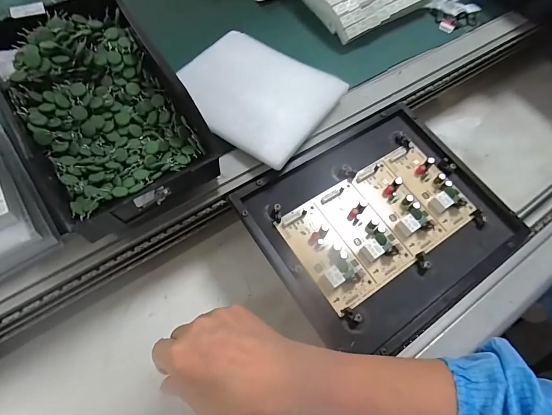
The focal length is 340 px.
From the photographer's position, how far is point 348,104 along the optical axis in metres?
0.46

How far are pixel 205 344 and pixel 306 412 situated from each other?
8.6 cm

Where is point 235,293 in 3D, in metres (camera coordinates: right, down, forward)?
(-0.054, 0.115, 0.452)

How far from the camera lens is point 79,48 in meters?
0.34

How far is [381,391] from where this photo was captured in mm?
272

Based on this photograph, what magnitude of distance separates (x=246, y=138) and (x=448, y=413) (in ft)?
1.07

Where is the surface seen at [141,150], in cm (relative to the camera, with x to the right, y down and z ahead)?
(-14.0, -5.9, 35.0)

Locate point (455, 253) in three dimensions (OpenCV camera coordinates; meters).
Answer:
(0.208, 0.054, 0.390)

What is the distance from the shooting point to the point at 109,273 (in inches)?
14.52

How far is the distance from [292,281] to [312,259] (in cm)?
3.4

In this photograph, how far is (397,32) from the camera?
53.7 centimetres

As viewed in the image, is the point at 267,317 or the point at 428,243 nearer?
the point at 428,243

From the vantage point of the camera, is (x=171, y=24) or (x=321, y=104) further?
(x=171, y=24)

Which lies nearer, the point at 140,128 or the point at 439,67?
the point at 140,128

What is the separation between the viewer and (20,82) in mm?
326

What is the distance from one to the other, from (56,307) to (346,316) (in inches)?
12.04

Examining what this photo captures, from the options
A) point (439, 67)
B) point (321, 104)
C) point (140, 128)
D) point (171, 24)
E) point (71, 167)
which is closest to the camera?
point (71, 167)

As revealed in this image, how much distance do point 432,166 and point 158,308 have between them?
39.6 cm

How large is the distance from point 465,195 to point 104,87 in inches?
17.25

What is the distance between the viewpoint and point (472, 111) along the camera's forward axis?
0.62m

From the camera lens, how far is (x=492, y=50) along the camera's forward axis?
0.54 metres

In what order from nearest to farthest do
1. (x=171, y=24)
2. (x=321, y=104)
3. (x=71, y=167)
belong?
(x=71, y=167) → (x=321, y=104) → (x=171, y=24)

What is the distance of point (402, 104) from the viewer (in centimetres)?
46.9
